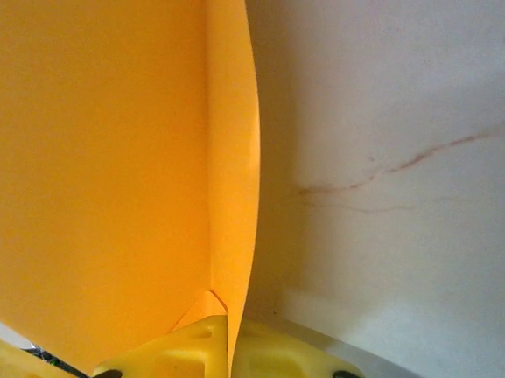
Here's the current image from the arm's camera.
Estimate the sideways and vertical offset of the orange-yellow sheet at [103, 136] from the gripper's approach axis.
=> 3 centimeters left, 5 centimeters up
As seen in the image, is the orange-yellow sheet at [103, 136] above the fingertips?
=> yes
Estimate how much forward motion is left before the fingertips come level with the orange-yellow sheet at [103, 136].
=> 2 centimeters
